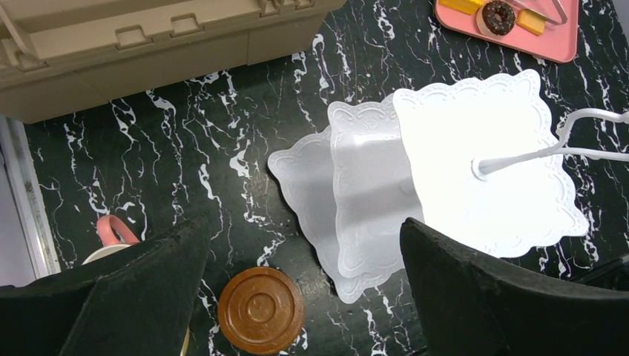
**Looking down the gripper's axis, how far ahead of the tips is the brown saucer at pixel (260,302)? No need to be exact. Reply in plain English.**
0.07m from the fingertips.

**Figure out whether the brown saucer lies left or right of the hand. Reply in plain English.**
The answer is left.

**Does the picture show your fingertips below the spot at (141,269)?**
No.

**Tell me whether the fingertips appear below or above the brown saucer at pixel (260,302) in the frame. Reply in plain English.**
The fingertips appear above the brown saucer at pixel (260,302) in the frame.

